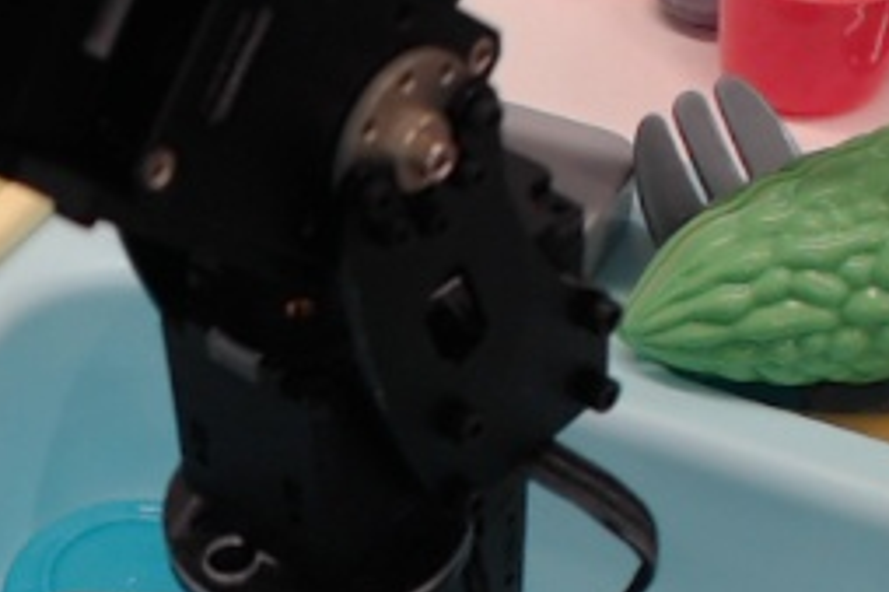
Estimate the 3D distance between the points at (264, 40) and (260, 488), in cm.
7.8
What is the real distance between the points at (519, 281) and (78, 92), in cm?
7.2
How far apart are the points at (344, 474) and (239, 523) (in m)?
0.025
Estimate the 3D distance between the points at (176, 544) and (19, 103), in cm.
9.8
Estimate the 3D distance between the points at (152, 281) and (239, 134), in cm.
6.5
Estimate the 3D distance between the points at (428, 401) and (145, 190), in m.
0.057
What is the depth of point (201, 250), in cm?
20.0
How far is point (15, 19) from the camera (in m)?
0.177
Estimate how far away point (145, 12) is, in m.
0.192
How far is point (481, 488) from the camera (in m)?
0.256
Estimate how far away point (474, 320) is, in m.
0.251
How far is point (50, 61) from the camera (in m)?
0.182
